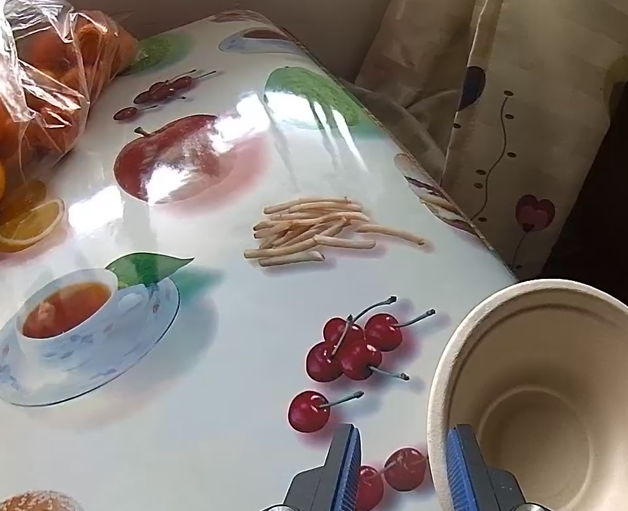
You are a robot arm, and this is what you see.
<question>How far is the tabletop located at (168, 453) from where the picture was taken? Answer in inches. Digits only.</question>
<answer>5.7</answer>
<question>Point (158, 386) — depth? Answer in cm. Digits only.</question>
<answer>16.3</answer>
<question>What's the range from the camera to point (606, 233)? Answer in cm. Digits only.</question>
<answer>68.0</answer>
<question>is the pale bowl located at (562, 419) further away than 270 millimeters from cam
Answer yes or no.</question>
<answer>no</answer>
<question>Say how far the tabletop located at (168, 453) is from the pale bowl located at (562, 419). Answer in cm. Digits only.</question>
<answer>18.0</answer>
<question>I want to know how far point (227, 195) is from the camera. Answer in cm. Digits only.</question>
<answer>23.3</answer>
